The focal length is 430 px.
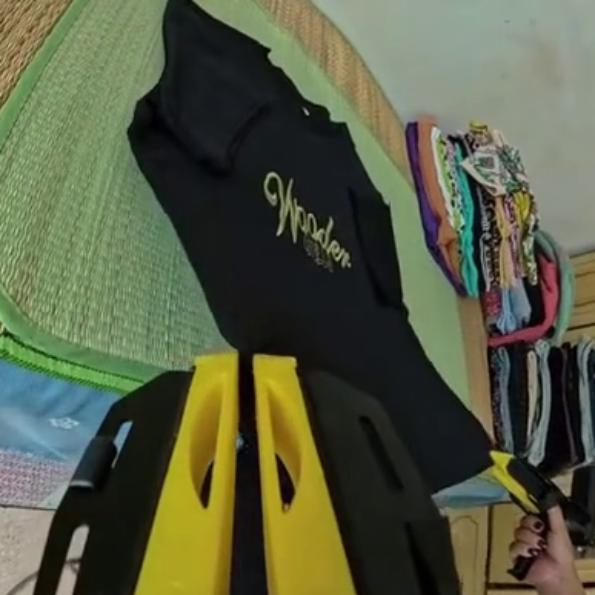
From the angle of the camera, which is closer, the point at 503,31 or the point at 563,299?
the point at 503,31

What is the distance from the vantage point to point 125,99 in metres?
0.531

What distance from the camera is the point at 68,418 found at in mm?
399

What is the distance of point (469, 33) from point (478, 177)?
1.799 feet

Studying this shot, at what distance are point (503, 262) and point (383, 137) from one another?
64.7cm

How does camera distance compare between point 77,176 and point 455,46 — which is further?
point 455,46

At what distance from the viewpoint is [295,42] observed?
42.79 inches

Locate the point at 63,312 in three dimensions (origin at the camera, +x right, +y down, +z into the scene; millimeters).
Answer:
(-220, 9, 373)

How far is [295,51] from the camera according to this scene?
1070mm

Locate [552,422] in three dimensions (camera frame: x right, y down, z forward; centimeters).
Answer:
(120.9, 52.9, 178.2)

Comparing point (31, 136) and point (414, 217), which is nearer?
point (31, 136)

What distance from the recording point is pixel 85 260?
41.2cm

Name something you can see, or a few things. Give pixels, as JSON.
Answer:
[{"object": "shirt", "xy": [288, 239]}]

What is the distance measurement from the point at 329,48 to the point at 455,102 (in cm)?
69.1

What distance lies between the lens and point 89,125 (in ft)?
1.537

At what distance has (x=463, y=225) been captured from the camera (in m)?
1.502

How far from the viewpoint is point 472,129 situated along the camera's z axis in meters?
1.632

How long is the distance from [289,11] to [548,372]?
1.840m
